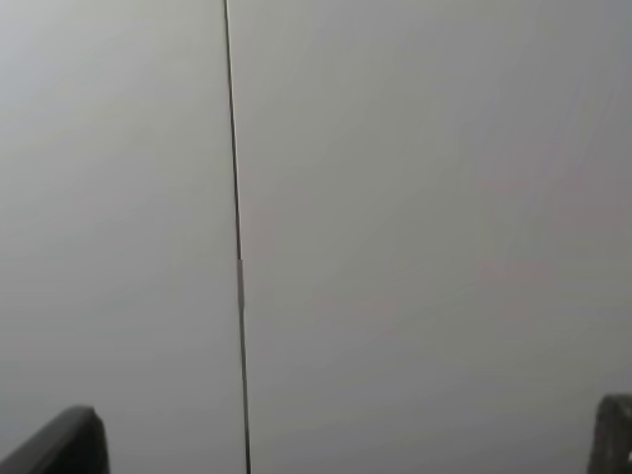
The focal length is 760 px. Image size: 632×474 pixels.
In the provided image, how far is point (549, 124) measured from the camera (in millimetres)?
583

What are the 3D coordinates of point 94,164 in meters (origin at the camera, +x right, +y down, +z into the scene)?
(-0.176, -0.057, 0.607)

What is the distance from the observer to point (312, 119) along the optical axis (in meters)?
0.587

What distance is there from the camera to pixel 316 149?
593 millimetres

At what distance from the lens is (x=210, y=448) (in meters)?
0.674

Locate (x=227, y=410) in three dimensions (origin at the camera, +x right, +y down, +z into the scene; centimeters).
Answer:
(-7.7, 15.1, 66.3)

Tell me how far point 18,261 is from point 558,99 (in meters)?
0.449

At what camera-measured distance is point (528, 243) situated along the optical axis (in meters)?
0.610

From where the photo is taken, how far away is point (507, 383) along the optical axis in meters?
0.645

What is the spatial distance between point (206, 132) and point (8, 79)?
15.7 cm

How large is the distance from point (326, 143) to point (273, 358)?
188mm

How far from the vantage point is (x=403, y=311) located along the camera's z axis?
2.064 feet

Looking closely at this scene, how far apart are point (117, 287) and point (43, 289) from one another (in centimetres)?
6.2

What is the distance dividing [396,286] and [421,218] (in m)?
0.060

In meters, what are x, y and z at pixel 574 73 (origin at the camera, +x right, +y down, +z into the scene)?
(0.193, -0.122, 0.572)

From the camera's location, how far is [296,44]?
0.572 m

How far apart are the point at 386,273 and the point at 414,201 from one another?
6.4 cm

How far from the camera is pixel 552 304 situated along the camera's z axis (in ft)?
2.047
